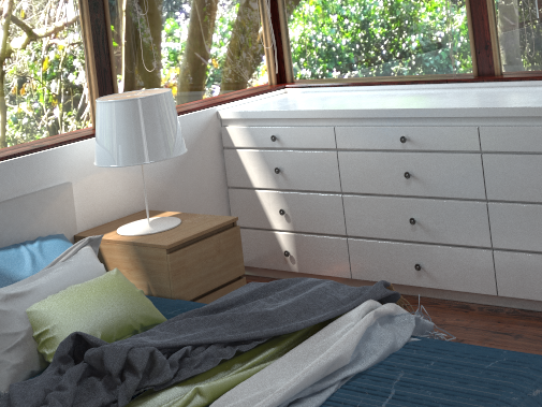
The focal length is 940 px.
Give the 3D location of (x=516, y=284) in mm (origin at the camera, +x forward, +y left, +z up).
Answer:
(4144, -1054, -338)

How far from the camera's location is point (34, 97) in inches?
170

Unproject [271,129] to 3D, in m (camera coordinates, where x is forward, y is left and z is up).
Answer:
(4.82, 0.00, 0.37)

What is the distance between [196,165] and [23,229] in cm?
108

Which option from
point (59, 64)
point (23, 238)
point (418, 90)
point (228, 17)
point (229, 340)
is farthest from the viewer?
point (228, 17)

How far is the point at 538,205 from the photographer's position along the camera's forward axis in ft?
13.1

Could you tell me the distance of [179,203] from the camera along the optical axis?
4.87 metres

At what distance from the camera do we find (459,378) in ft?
9.55

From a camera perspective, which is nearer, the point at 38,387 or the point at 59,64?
the point at 38,387

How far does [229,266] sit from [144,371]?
1340 mm

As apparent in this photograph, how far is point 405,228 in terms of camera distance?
444cm

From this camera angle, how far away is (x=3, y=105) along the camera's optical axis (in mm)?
4210

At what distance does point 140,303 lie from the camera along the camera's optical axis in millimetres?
3595

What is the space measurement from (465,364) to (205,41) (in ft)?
8.86

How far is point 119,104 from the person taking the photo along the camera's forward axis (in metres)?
4.03

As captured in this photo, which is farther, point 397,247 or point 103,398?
point 397,247

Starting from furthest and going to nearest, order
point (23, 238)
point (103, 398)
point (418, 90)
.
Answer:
point (418, 90), point (23, 238), point (103, 398)

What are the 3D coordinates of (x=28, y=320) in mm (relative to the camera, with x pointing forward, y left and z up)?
(3434, 821, -378)

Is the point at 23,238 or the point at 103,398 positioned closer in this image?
the point at 103,398

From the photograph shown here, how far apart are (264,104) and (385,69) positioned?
2.31ft

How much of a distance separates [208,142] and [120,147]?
39.6 inches

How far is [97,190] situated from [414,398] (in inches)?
83.5

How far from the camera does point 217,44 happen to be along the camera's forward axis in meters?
5.20
